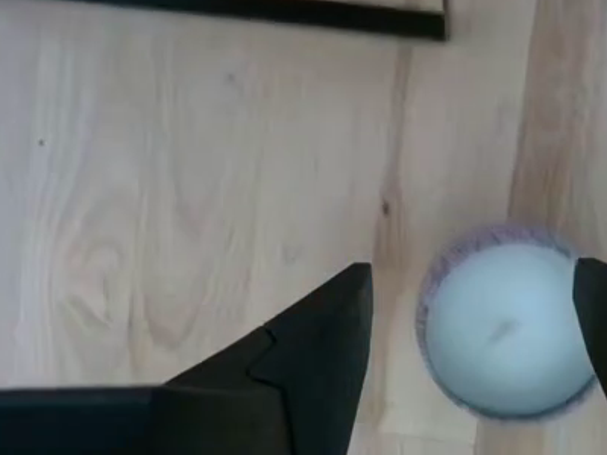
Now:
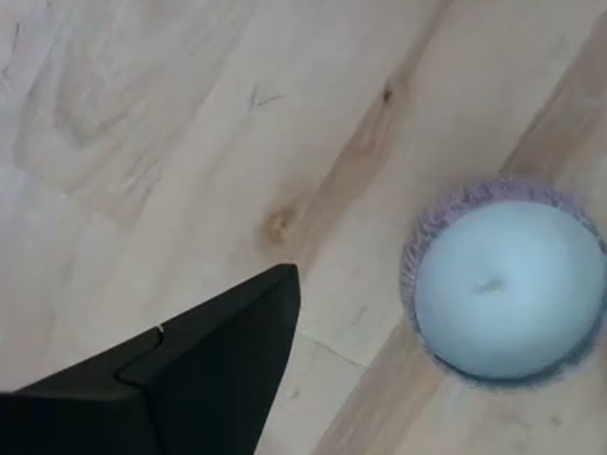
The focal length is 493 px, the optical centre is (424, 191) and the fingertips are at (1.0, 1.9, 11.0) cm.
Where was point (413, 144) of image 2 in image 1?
[424, 236]
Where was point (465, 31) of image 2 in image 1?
[423, 127]
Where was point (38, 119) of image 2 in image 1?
[140, 340]
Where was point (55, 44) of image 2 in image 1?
[133, 282]
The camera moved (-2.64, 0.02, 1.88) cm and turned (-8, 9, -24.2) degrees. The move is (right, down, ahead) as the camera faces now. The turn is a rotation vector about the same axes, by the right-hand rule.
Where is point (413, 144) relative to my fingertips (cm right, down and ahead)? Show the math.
Match in image 1: (424, 236)
Lens distortion: small
With the camera's turn undone = (424, 236) rotated by (8, -9, 24.2) degrees = (344, 149)
Shift in x = 344 - 413 = -69 px
Pixels from centre = 344 - 424 = -80 px
Depth = (focal length · move right - pixels from centre · move ahead) / shift = (493 · (-2.64) - (-80) · 1.88) / (-69) = (-1301.52 - (-150.4)) / (-69) = -1151.12 / (-69) = 16.7 cm
Right of the camera = (x - centre x) · depth / focal length = (413 - 424) · 16.7 / 493 = -0.4 cm
Down from the camera = (y - centre y) · depth / focal length = (144 - 191) · 16.7 / 493 = -1.6 cm
Offset = (right, down, depth) - fingertips = (-0.4, -1.6, 16.7) - (1.0, 1.9, 11.0) = (-1.4, -3.5, 5.7) cm
Would closing now pinch that exact spot? no
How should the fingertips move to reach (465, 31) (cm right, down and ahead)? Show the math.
Match in image 1: (423, 127)
Lens distortion: small
With the camera's turn undone = (423, 127) rotated by (8, -9, 24.2) degrees = (388, 45)
Shift in x = 388 - 465 = -77 px
Pixels from centre = 388 - 424 = -36 px
Depth = (focal length · move right - pixels from centre · move ahead) / shift = (493 · (-2.64) - (-36) · 1.88) / (-77) = (-1301.52 - (-67.68)) / (-77) = -1233.84 / (-77) = 16.0 cm
Right of the camera = (x - centre x) · depth / focal length = (465 - 424) · 16.0 / 493 = 1.3 cm
Down from the camera = (y - centre y) · depth / focal length = (31 - 191) · 16.0 / 493 = -5.2 cm
Offset = (right, down, depth) - fingertips = (1.3, -5.2, 16.0) - (1.0, 1.9, 11.0) = (0.3, -7.1, 5.0) cm
Would closing now pinch that exact spot? no
